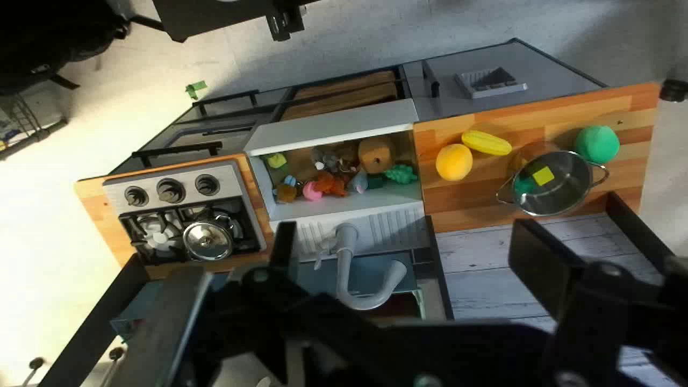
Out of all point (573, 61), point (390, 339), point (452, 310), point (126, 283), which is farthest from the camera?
point (573, 61)

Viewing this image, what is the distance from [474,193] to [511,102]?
0.175 metres

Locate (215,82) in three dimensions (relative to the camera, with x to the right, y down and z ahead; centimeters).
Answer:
(-39.6, -34.4, 122.2)

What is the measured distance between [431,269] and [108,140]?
116.7 cm

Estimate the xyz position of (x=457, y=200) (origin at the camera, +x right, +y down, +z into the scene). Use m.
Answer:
(0.218, 0.014, 0.755)

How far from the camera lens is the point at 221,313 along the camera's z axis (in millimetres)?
104

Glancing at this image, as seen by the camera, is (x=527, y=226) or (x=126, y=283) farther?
(x=126, y=283)

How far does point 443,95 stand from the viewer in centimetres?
79.7

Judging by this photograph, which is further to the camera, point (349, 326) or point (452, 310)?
point (452, 310)

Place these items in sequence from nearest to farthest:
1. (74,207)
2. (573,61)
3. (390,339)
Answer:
(390,339)
(573,61)
(74,207)

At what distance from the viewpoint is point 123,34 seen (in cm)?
115.3

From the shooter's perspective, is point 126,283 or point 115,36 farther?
point 115,36

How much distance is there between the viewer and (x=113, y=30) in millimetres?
1118

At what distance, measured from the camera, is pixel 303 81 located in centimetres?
119.8

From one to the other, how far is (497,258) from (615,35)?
79.7cm

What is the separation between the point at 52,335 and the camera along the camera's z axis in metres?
1.760

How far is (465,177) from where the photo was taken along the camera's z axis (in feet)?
2.397

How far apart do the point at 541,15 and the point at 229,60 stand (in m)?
0.887

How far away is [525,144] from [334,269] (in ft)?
1.367

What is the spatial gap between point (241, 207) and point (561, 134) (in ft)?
1.976

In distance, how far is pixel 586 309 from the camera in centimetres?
9.7

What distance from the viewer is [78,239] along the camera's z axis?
4.943 feet

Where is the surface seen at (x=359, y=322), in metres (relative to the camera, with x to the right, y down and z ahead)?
(0.004, 0.030, 0.091)
